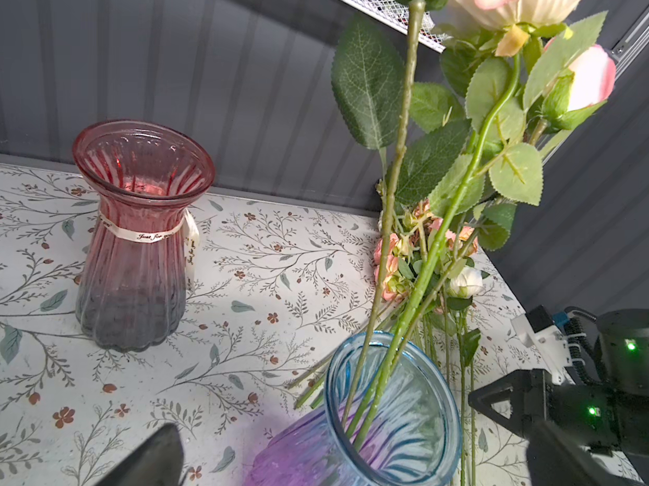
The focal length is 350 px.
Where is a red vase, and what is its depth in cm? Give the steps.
Pixel: (147, 169)
Opposite edges: (142, 122), (147, 345)
Span in pixels = sqrt((147 - 142)^2 + (345 - 122)^2) = 223 px
Physical span: about 21.7 cm
Depth = focal length * physical span / span in pixels = 350 * 21.7 / 223 = 34.1 cm
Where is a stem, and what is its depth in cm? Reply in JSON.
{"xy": [415, 5], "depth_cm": 16.9}
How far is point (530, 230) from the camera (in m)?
0.888
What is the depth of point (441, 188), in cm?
22.7
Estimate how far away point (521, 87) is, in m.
0.214
